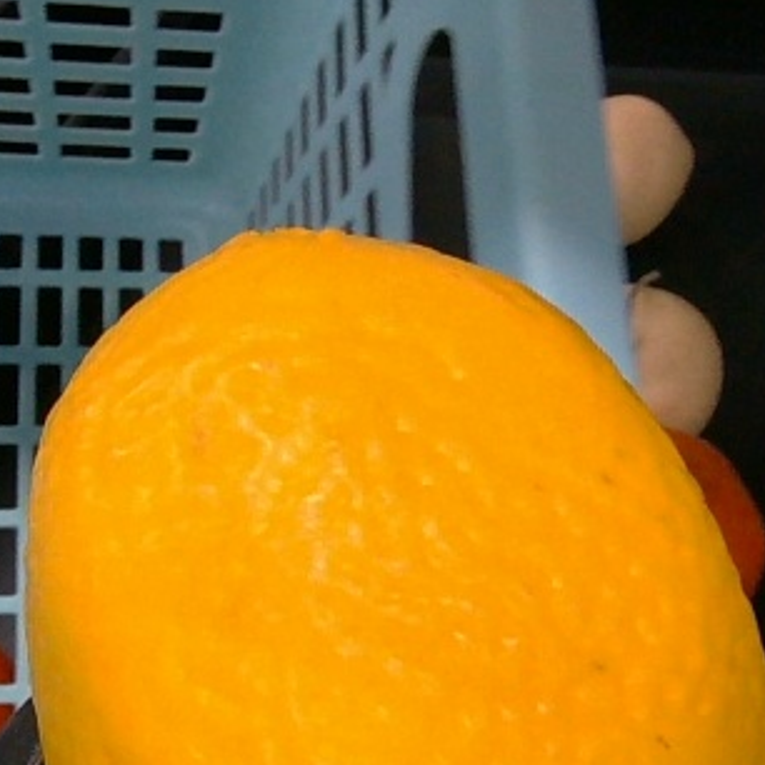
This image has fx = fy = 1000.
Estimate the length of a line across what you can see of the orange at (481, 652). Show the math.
Real span ≈ 5.3 cm
Endpoints: (33, 652), (761, 652)
Apparent span = 761 - 33 = 728 px
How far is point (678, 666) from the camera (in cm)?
6.6
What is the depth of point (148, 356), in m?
0.073
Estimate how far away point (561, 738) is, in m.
0.062
